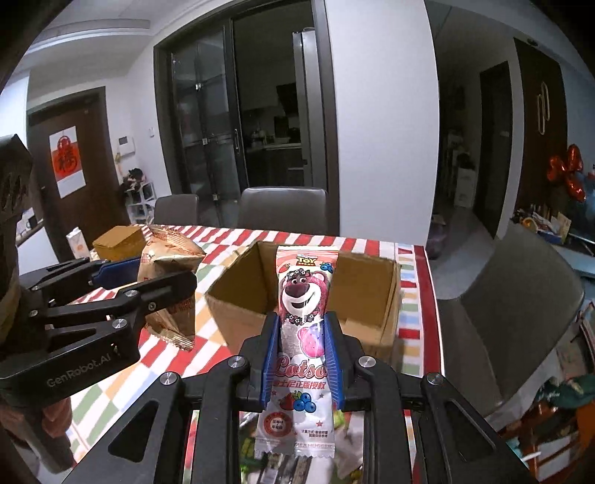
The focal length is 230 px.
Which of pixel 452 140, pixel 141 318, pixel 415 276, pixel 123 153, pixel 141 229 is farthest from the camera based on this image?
pixel 452 140

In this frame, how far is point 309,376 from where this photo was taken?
10.2cm

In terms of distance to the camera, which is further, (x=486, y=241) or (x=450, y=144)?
(x=450, y=144)

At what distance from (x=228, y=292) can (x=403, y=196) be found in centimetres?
124.8

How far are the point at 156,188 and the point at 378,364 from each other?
8.170 ft

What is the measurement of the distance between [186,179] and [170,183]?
0.16m

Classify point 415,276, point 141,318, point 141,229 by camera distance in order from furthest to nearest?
point 141,229 > point 415,276 > point 141,318

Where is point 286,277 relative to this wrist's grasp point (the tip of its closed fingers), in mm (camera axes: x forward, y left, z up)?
(5, 9, 24)

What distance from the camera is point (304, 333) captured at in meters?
0.12

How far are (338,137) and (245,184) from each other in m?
0.82

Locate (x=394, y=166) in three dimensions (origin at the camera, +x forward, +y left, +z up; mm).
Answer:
(1176, -540, 522)

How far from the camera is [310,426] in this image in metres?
0.09

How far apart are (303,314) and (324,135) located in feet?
4.64

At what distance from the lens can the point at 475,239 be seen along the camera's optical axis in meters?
1.99

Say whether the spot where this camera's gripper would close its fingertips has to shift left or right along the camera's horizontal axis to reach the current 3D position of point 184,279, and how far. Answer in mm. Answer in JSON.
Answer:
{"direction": "left", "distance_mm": 72}

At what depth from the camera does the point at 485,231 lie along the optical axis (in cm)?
214.9

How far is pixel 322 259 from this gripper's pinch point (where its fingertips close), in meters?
0.04

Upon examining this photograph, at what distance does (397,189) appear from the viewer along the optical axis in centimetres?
124.3

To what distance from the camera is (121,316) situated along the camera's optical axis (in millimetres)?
78

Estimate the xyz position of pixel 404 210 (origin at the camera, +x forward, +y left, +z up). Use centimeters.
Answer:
(129.7, -63.9, 28.2)

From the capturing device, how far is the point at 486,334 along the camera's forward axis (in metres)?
0.53

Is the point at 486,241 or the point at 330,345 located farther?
the point at 486,241

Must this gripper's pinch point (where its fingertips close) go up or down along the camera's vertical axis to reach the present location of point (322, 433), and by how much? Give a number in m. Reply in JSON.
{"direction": "down", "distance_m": 0.045}

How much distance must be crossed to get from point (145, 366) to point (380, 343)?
416 millimetres

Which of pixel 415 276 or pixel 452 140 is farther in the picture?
pixel 452 140

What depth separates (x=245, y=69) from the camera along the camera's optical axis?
2.71 meters

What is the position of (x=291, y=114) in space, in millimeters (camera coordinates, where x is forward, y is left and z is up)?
(2997, 144, 2141)
